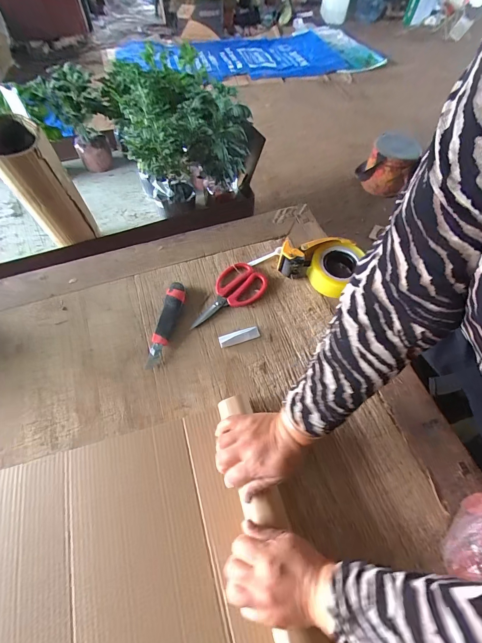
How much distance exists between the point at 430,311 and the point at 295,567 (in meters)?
0.323

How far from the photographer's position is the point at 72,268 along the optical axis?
2.109ft

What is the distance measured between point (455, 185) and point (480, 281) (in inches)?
2.82

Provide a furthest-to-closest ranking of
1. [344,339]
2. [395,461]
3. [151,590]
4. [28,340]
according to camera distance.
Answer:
[28,340], [395,461], [151,590], [344,339]

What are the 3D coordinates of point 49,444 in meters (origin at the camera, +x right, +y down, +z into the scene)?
(-0.311, 0.200, 0.490)

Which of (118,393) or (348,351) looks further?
(118,393)

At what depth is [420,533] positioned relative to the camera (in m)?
0.443

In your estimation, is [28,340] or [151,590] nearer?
[151,590]

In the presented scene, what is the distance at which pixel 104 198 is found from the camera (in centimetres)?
102.8

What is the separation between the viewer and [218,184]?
3.103 feet

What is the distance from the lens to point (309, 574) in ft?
1.130

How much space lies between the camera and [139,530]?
439 millimetres

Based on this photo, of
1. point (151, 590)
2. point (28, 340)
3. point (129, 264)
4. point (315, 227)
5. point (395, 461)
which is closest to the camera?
point (151, 590)

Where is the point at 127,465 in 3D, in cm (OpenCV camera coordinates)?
(-18.0, 22.8, 48.0)

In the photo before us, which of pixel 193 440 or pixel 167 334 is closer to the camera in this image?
pixel 193 440

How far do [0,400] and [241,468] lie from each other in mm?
435

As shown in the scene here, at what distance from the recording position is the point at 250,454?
0.410 m

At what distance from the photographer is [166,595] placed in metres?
0.404

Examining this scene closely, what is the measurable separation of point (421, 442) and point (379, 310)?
32.5cm

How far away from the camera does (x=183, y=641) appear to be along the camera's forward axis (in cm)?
38.1

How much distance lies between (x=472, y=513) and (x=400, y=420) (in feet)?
0.486

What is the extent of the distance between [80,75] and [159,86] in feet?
0.830

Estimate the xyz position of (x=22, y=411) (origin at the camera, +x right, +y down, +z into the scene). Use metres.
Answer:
(-0.370, 0.153, 0.512)
